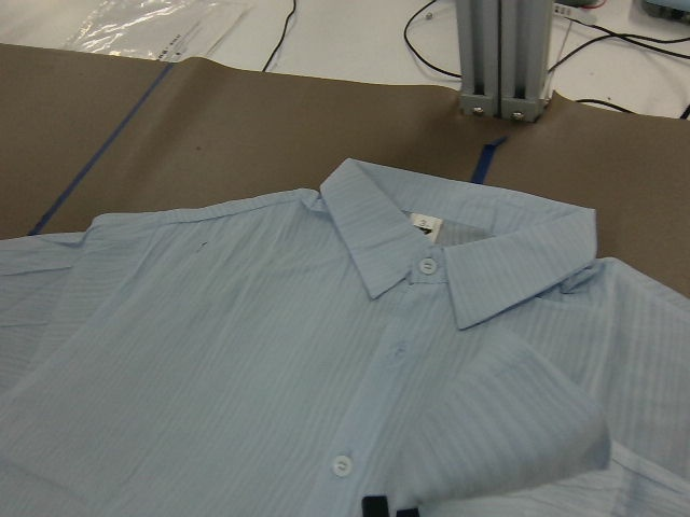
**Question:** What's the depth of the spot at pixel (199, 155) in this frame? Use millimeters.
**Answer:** Its depth is about 495 mm.

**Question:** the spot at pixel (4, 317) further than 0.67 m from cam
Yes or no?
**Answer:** no

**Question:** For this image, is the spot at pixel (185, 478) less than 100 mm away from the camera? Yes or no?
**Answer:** no

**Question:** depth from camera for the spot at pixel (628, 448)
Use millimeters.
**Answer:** I'd say 275 mm.

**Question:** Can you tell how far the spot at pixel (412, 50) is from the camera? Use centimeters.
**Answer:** That's 65.9 cm.

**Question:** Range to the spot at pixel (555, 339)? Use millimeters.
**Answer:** 317 mm.

